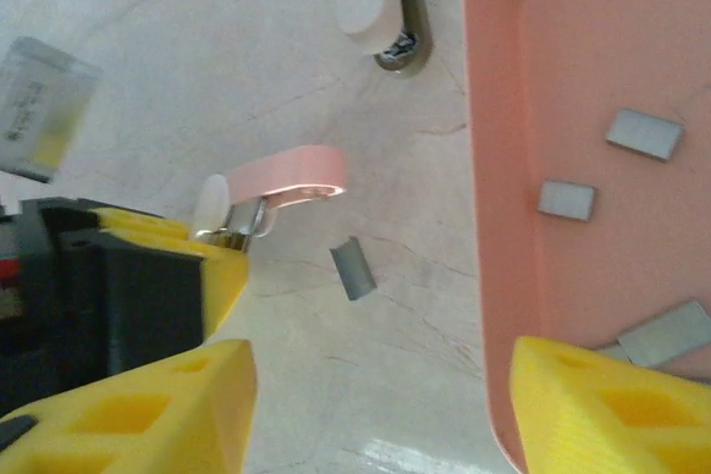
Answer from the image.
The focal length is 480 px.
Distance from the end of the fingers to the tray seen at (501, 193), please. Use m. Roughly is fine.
0.09 m.
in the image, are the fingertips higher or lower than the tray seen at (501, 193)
Lower.
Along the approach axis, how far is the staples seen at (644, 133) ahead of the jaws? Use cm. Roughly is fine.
8 cm.
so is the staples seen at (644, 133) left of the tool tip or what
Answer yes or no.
No.
